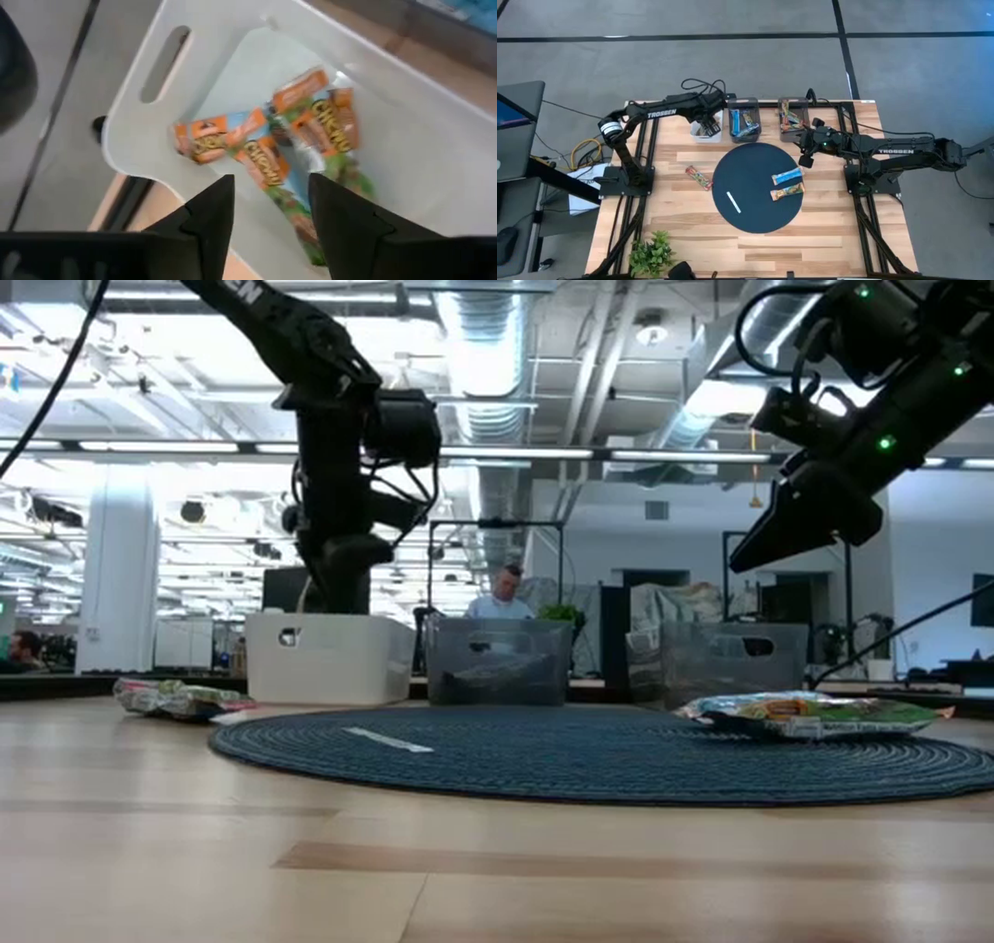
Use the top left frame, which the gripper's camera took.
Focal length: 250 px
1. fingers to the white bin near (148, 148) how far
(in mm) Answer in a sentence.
The gap from the gripper tips to the white bin near (148, 148) is around 105 mm.
